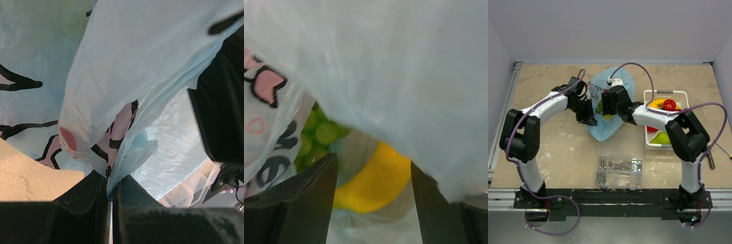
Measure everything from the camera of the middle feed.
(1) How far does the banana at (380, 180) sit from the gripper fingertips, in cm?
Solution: Approximately 3.7 cm.
